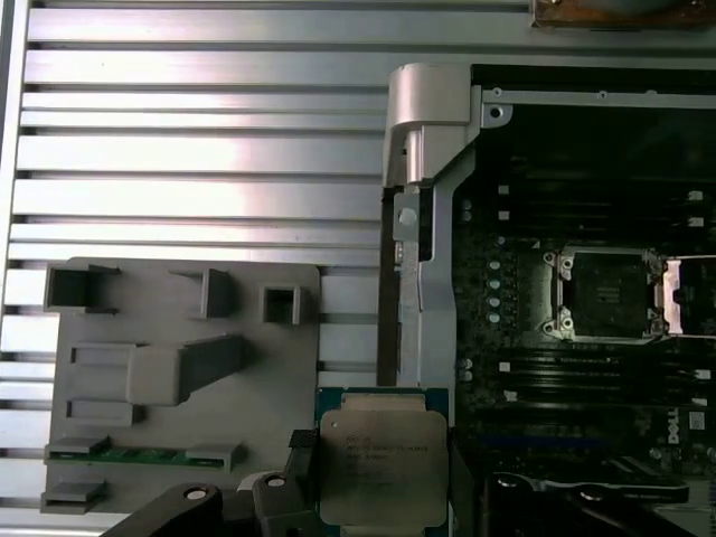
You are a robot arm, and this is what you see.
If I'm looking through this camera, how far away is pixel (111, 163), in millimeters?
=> 388 millimeters
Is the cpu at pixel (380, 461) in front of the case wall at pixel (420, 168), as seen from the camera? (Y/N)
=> Y
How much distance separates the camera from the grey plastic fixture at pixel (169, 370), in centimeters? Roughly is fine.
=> 23 centimeters
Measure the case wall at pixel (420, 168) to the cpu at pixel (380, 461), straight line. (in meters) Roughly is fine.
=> 0.13 meters
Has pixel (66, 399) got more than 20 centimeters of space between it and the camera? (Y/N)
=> Y
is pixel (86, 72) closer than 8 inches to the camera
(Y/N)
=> N
